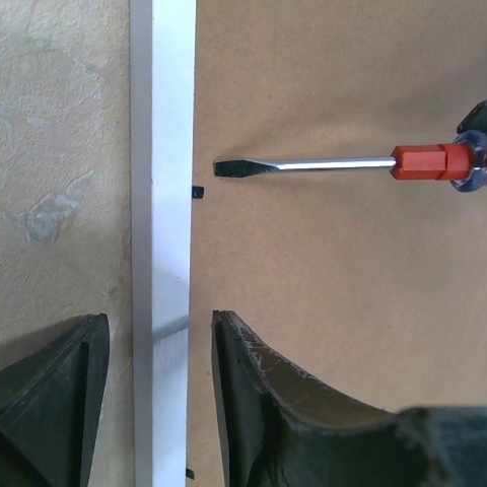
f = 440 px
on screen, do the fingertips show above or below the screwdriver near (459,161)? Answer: below
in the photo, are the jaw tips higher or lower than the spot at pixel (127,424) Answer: higher
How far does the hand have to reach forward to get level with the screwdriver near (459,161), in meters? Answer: about 0.036 meters
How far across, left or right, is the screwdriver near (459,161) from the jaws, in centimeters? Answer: right 9.9 centimeters
